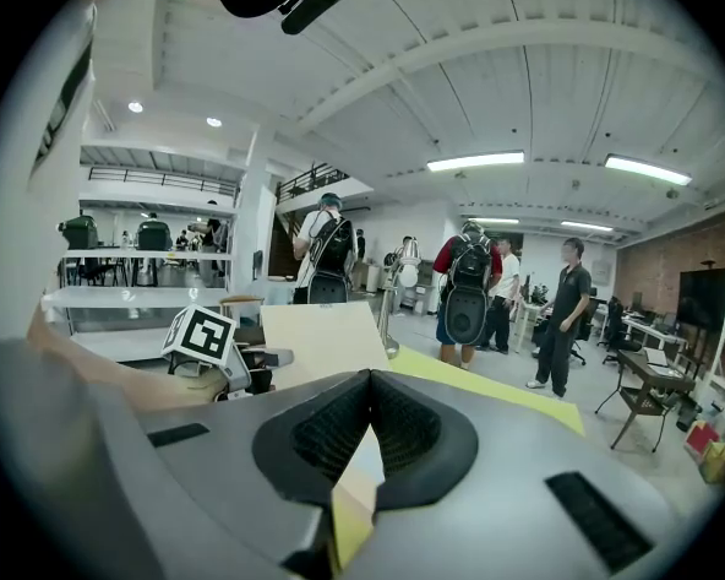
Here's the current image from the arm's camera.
Give the depth of point (380, 253) relative to the camera. Use metres.
4.98 m.
I need to know: is point (391, 125) over 0.9 m from the camera? Reply YES or NO.
YES.
camera to point (399, 308) distance pls
Use metres.
4.40 m.
Compute the depth of point (458, 148) in camera coordinates. Use metres.
2.05 m.
Estimate depth: point (546, 275). Use metres.
3.65 m.
What is the distance between the camera and point (539, 201)? Use metres.
2.69 m.
Depth estimate for point (524, 201), please. Use metres.
2.93 m.
